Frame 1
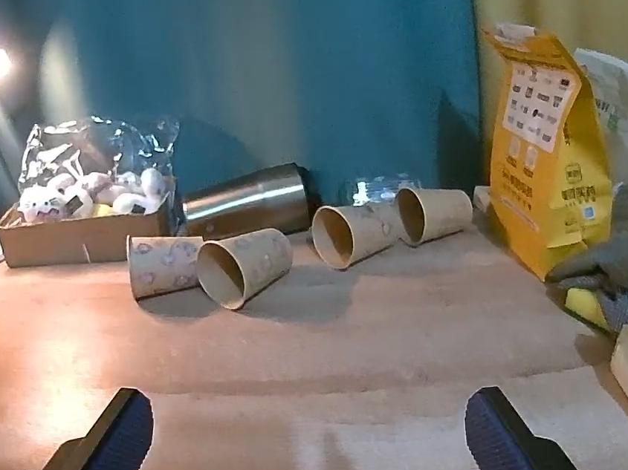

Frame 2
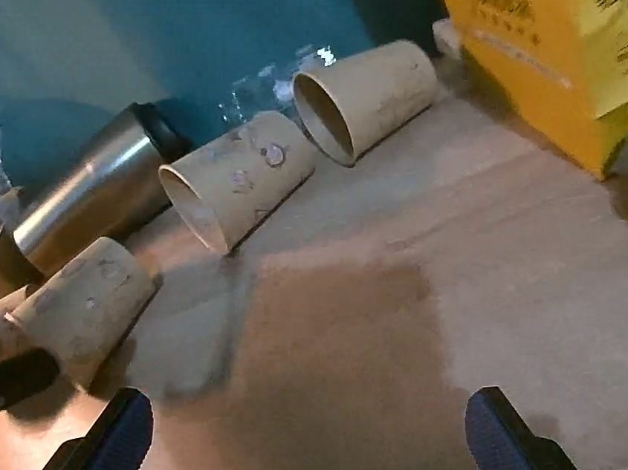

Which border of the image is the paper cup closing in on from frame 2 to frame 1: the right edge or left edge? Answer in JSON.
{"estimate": "right edge"}

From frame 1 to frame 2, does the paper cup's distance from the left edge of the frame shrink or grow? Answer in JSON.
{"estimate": "shrink"}

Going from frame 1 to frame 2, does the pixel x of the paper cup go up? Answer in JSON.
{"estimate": "no"}

